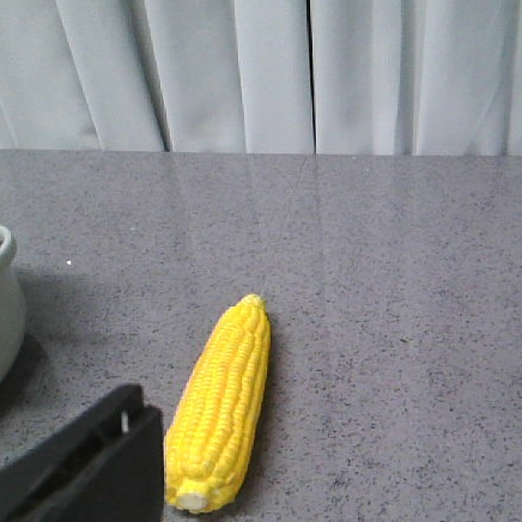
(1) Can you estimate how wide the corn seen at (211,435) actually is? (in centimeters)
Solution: 4.7
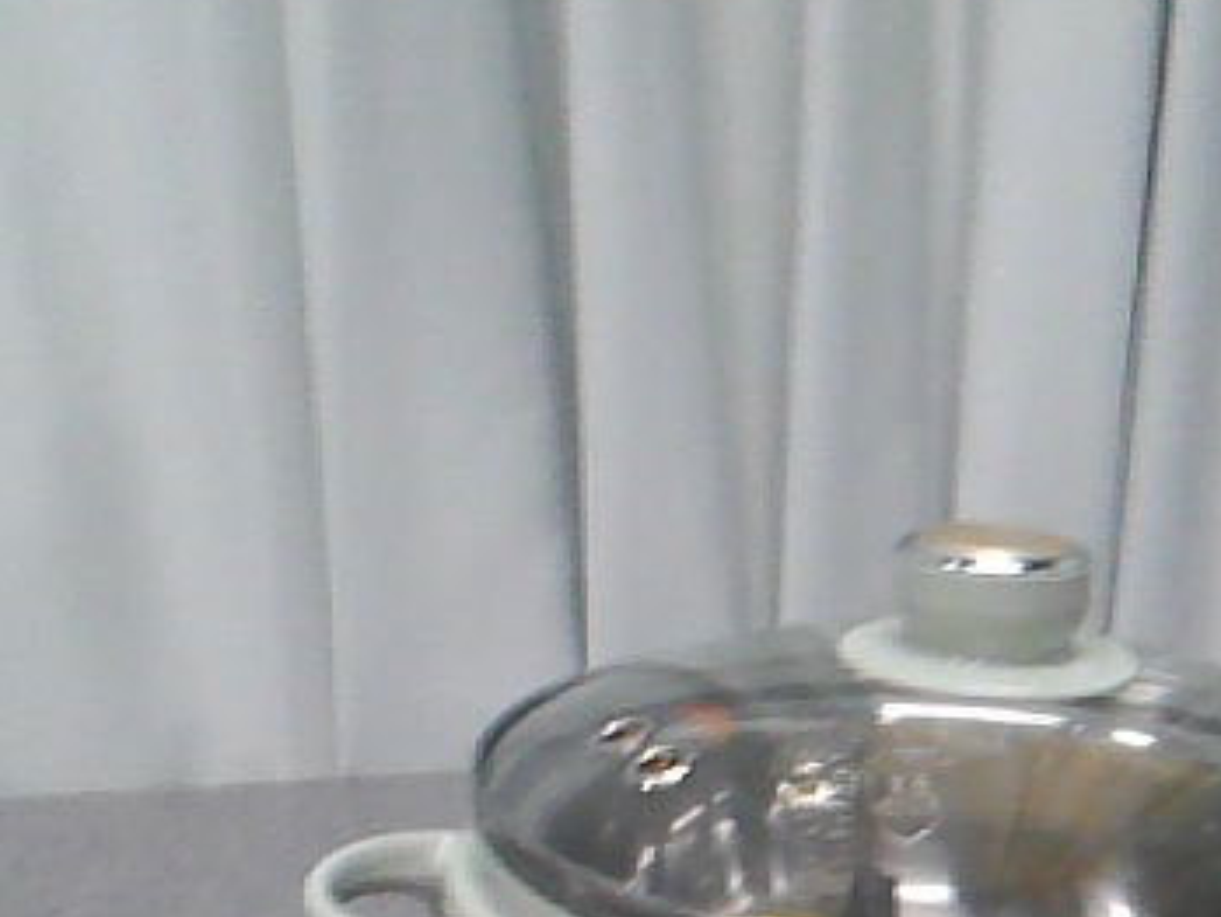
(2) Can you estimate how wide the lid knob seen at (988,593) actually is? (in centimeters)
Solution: 4.4
